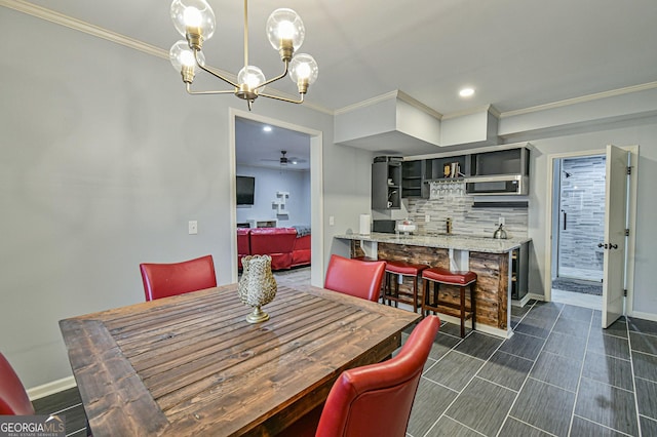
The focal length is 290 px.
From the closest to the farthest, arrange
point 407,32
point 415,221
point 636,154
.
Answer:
1. point 407,32
2. point 636,154
3. point 415,221

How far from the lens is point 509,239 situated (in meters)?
4.07

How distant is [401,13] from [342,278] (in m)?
1.88

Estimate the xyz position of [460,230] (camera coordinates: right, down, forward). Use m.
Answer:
(2.13, 0.19, 4.67)

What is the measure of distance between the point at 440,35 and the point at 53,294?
3.40m

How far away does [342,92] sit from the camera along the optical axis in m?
3.33

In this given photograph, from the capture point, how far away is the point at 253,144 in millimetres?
6215

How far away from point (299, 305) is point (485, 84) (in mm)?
2991

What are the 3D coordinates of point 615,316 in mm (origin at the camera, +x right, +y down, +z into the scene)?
(3267, 1116, 3301)

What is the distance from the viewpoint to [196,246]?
2.70 metres

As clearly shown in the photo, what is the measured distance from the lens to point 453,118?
4008mm

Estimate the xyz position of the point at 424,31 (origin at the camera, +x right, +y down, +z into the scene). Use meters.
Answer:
(0.72, -1.41, 2.18)

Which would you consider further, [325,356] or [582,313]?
[582,313]

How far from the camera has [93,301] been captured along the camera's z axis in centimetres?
219

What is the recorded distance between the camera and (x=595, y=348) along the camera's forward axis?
2.71 metres

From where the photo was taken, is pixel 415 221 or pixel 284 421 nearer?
pixel 284 421

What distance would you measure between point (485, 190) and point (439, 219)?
89 cm

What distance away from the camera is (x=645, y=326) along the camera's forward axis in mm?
3164

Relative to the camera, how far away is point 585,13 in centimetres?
196

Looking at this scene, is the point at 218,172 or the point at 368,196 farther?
the point at 368,196

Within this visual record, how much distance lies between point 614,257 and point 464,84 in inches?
98.9

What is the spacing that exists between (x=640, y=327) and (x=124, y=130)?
5390mm

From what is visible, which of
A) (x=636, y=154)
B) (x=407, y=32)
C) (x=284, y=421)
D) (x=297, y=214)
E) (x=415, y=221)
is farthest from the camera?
(x=297, y=214)
